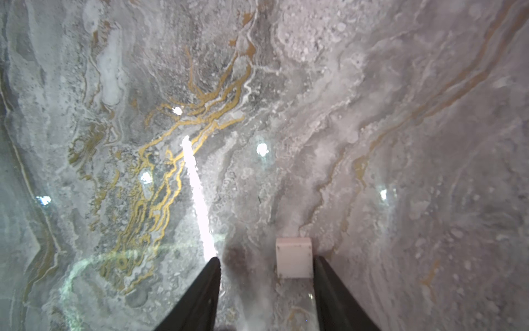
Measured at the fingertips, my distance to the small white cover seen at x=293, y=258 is 1.5cm.
